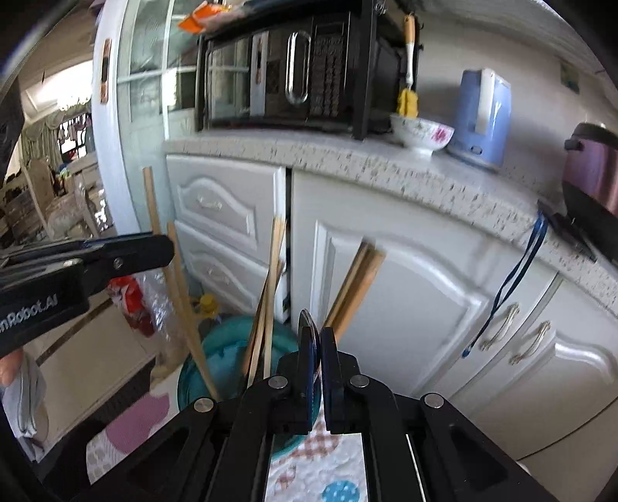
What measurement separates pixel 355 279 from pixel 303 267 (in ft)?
1.13

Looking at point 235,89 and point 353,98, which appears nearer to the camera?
point 353,98

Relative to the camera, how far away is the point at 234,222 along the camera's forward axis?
496 mm

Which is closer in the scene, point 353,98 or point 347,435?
point 347,435

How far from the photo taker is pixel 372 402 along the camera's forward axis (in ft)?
0.22

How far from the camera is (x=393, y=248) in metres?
0.34

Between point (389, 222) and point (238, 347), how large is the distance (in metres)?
0.25

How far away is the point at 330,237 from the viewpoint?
402 millimetres

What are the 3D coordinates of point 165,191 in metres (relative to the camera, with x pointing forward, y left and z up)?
(0.645, 0.482, 0.272)

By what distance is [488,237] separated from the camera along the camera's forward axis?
0.779 feet

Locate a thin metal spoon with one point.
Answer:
[306, 318]

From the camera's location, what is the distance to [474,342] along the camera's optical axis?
0.971ft

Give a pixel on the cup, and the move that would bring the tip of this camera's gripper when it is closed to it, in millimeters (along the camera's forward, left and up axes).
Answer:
(216, 348), offset (74, 91, -33)

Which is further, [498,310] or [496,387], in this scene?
[496,387]

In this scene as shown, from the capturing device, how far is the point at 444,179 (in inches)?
8.93

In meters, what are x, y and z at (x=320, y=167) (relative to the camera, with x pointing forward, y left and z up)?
(0.315, -0.013, 0.151)

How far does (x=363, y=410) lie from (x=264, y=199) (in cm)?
39.7

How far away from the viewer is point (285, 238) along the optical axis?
17.92 inches

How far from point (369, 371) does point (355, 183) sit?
1.399 feet
